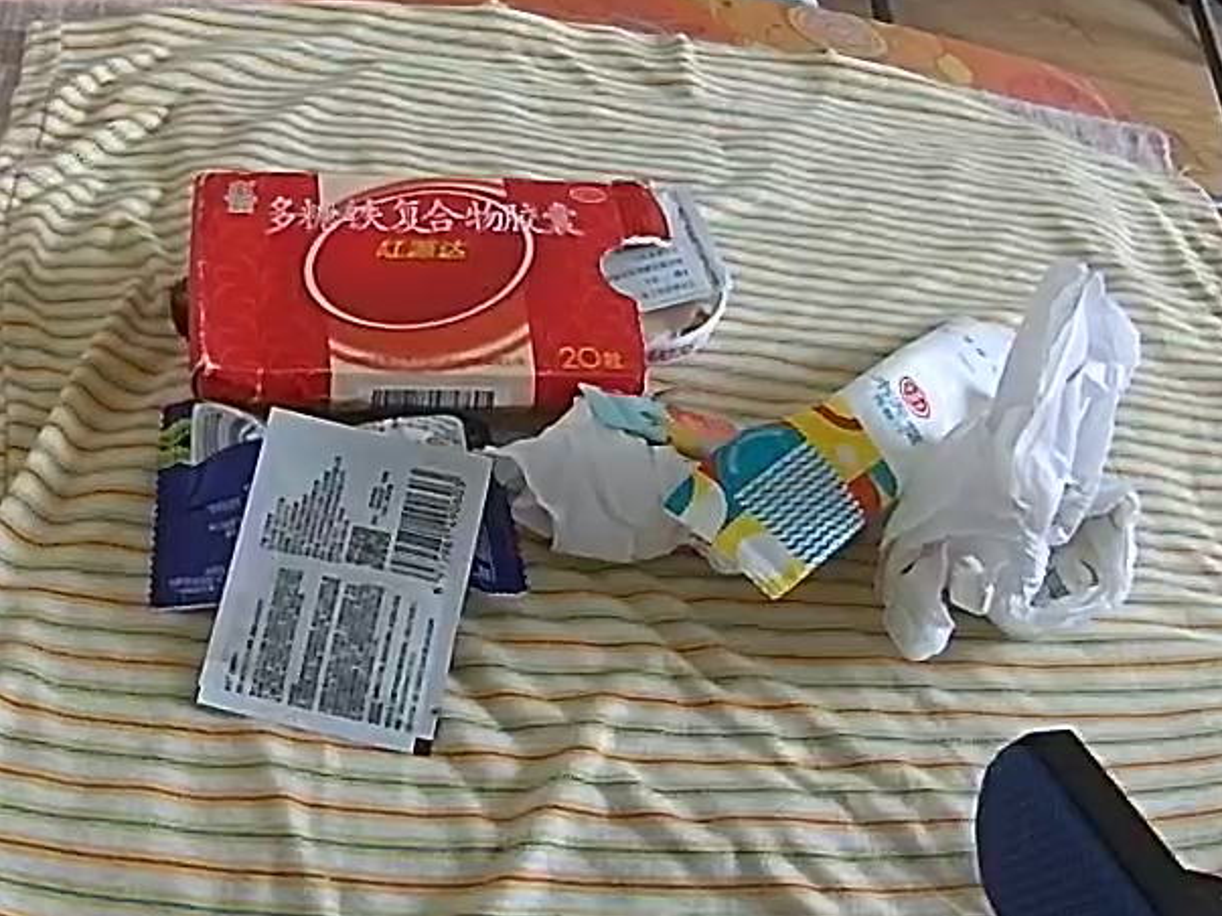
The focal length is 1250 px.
**If this photo were mirrored by mistake, on which side of the white printed sachet at [351, 586] would the crumpled colourful wrapper appear, right or left? Answer in JSON.**
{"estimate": "left"}

**To wedge a folded napkin into the gap between the white printed sachet at [351, 586] and the crumpled colourful wrapper, which side of the crumpled colourful wrapper should it go against, from the camera's view: left or right? Answer in JSON.**
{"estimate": "left"}

**If the red carton at [422, 309] is the target, which direction of camera turn would correct the aim, left or right? Answer in JSON.**
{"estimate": "left"}

